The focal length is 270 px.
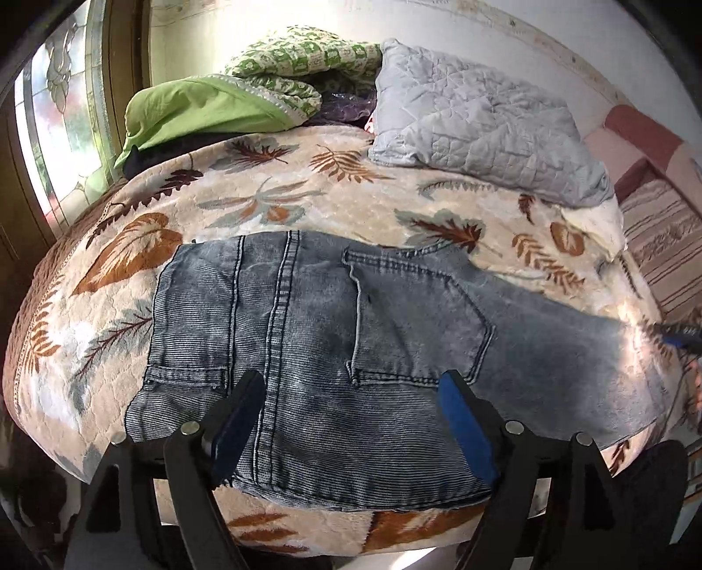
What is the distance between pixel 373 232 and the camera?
314mm

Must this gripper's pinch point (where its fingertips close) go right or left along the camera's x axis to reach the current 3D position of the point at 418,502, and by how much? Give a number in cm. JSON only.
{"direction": "right", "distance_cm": 3.8}

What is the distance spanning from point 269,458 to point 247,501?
60 millimetres

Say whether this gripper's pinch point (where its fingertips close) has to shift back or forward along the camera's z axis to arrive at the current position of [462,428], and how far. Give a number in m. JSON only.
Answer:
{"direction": "back", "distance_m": 0.050}

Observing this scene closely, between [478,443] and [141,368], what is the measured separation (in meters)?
0.232

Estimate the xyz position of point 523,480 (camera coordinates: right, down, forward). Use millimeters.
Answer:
(44, 45, 46)

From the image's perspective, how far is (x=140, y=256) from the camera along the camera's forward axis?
0.230 m

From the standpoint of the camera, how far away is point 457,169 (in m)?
0.487

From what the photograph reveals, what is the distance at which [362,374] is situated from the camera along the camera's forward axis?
159mm

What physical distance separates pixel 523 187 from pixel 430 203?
0.302 m

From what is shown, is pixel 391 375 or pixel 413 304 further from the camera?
pixel 413 304

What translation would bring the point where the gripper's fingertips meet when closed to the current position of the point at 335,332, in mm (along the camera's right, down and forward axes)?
(-8, -16, 34)

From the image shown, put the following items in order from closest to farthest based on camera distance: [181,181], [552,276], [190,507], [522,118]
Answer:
[190,507]
[552,276]
[181,181]
[522,118]

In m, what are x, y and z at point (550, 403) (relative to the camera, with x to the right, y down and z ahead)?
(0.174, 0.088, 0.174)

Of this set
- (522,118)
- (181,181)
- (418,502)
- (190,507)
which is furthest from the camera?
(522,118)

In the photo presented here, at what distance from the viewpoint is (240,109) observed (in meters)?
0.384

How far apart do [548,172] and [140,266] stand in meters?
0.743

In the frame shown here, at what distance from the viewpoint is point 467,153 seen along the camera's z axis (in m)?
0.444

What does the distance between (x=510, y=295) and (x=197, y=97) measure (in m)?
0.603

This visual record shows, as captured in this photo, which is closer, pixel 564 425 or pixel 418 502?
pixel 418 502

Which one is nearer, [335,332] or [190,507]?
[190,507]

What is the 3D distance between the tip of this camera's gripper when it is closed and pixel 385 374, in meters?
0.042

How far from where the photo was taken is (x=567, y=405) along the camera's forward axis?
0.173 metres

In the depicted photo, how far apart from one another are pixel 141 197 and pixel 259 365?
1.242 feet

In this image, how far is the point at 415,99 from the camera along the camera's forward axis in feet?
1.384

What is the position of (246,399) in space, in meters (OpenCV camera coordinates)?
(-0.037, 0.034, 0.086)

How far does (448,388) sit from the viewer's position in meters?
0.097
